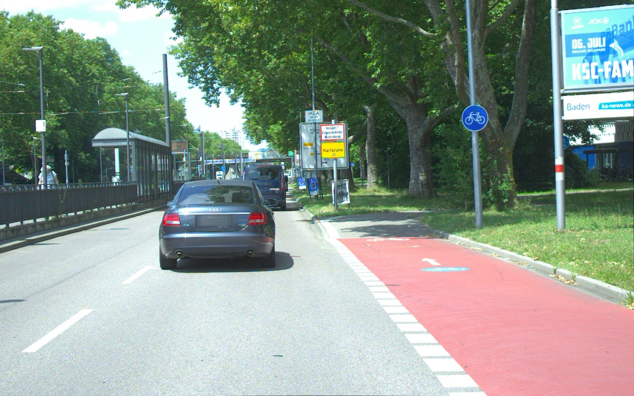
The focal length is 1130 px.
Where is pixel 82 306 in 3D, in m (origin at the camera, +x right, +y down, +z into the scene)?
(-2.66, 1.28, 12.94)

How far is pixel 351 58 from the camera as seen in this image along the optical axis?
50784mm

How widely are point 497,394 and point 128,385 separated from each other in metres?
2.60

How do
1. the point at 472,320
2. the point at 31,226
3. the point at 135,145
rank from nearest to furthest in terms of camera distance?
the point at 472,320, the point at 31,226, the point at 135,145

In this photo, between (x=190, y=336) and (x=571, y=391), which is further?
(x=190, y=336)

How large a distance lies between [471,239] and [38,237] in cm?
946

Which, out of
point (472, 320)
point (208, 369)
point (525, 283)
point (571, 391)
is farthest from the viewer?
point (525, 283)

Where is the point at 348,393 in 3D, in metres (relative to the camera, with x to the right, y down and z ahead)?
(0.23, 1.37, 7.83)

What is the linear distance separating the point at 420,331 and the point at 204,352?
2.29 metres

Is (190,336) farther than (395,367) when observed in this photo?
Yes

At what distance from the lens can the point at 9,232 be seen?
24060 millimetres

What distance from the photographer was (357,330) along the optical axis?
430 inches

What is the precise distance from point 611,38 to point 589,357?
13.4 m

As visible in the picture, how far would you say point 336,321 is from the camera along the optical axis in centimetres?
1138

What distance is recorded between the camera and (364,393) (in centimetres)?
783

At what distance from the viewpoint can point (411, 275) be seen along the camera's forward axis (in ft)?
54.6

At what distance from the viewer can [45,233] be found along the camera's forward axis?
27113mm

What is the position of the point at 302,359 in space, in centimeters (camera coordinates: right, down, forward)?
(-10, 134, 918)

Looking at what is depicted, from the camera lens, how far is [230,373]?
338 inches

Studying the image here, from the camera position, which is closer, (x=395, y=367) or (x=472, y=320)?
(x=395, y=367)

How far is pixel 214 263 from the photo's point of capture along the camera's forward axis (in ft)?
62.6

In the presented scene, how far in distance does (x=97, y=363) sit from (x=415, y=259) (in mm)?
11011

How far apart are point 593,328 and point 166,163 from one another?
47211 millimetres
